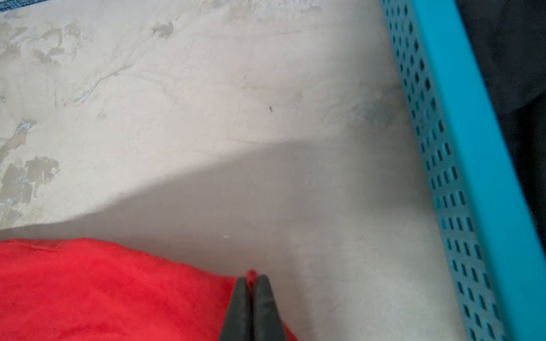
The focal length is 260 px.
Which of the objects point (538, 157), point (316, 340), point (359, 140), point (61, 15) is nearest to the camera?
point (538, 157)

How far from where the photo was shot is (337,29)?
21.1cm

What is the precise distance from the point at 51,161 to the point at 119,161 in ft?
0.23

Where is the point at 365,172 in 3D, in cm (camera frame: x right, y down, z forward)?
(6.4, 0.0, 18.8)

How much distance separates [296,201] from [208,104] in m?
0.10

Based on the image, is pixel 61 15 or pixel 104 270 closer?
pixel 104 270

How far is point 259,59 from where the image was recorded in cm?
21.3

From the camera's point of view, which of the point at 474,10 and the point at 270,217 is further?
the point at 270,217

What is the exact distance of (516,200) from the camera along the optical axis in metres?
0.08

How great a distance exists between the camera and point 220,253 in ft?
0.61

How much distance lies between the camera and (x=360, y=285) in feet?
0.58

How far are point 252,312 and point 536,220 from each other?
14.8 cm

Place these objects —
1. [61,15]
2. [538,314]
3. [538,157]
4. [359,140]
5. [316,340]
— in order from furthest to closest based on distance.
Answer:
[61,15]
[359,140]
[316,340]
[538,157]
[538,314]

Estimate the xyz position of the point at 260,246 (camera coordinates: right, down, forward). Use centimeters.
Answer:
(-1.0, 5.0, 18.6)

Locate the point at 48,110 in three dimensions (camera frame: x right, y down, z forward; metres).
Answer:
(-0.215, -0.053, 0.225)

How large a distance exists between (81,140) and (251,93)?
15.7 centimetres

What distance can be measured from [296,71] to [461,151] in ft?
0.48

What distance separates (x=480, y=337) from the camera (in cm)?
13.9

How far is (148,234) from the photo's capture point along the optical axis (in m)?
0.19

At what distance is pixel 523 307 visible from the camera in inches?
2.97

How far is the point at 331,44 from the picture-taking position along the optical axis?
20.9 centimetres

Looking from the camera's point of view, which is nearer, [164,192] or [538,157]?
[538,157]

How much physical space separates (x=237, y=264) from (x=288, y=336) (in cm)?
5.2
